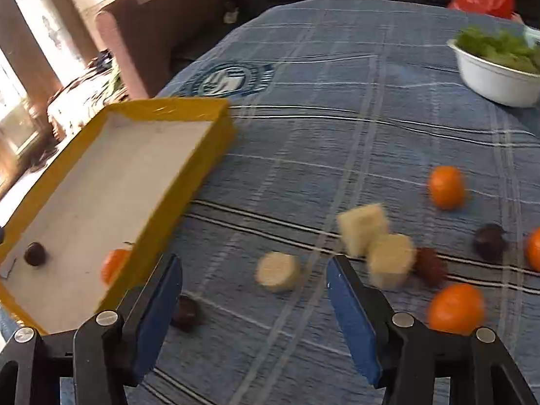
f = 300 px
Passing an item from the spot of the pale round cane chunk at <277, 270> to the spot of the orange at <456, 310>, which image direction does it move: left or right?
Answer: Right.
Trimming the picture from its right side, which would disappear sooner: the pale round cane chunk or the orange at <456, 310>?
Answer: The orange.
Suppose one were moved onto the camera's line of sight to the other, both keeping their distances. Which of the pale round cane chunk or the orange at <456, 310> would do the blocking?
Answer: The orange.
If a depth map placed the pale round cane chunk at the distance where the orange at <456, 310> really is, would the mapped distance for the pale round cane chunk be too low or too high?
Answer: Too low.
